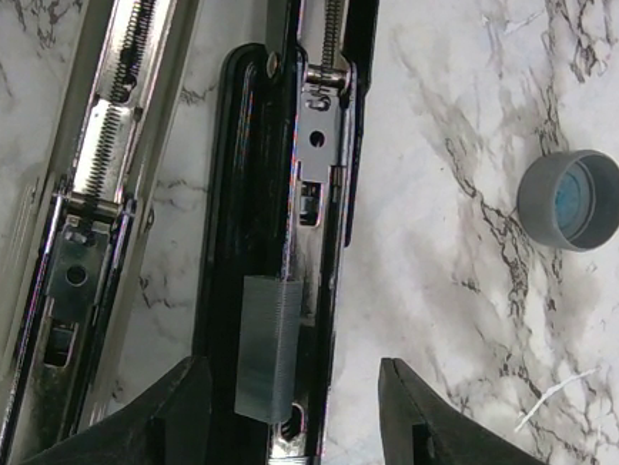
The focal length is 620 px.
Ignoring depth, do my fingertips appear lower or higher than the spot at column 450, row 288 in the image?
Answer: Lower.
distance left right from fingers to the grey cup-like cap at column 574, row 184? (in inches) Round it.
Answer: 4 in right.
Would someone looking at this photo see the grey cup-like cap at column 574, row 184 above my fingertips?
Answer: Yes.
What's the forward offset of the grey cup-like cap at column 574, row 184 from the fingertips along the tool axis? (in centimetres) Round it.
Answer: About 8 cm.
